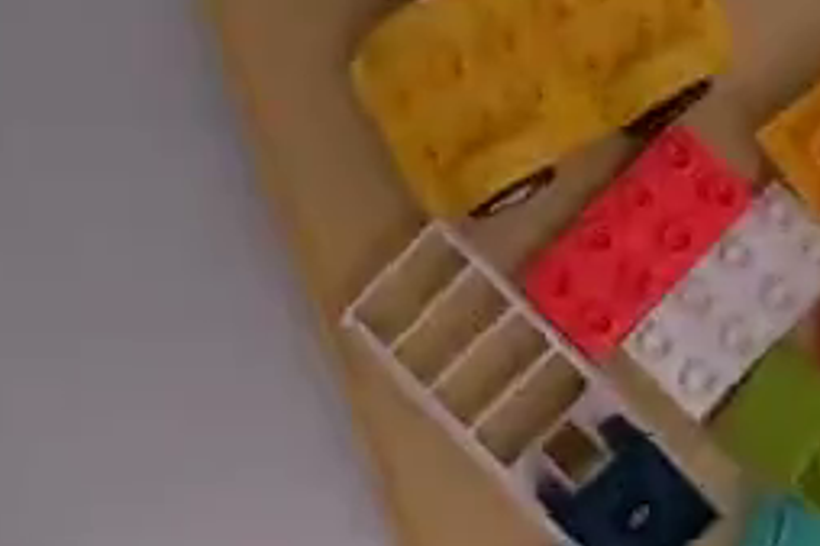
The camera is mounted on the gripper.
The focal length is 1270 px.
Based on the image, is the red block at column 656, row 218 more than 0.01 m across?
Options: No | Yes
Yes
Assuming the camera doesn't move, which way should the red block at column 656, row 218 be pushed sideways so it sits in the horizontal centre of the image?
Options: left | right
left
